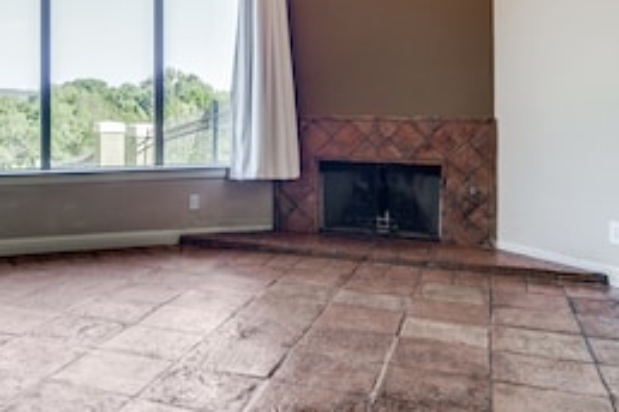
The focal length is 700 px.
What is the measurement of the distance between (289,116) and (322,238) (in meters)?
0.98

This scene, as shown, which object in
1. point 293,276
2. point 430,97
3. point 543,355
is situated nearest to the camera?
point 543,355

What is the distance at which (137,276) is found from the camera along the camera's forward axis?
444 cm

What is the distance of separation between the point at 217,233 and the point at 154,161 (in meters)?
0.75

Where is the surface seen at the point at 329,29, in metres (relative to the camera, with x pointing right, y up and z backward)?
(0.14, 1.41, -5.59)

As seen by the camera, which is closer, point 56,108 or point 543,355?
point 543,355

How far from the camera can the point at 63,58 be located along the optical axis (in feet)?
15.8

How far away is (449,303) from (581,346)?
2.51 feet

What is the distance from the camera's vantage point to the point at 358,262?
16.8ft

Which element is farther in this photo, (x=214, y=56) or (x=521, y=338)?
(x=214, y=56)

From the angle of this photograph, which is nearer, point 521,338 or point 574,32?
point 521,338

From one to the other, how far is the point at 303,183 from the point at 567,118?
1.88 meters

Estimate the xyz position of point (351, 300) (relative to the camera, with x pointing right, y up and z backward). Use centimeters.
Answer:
(19, -51, -422)

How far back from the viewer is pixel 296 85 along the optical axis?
5.64 metres

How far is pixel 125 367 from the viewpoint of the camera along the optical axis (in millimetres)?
2958

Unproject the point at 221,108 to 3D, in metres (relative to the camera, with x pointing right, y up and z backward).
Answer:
(-0.71, 0.78, -5.57)

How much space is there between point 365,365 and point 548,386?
68cm

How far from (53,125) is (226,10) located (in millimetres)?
1683

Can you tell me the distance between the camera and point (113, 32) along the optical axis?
198 inches

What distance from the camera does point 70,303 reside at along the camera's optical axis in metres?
3.79

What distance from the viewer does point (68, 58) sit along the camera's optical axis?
15.9 ft

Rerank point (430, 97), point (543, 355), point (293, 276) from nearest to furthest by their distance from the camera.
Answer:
point (543, 355), point (293, 276), point (430, 97)

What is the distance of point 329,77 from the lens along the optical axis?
18.5 ft
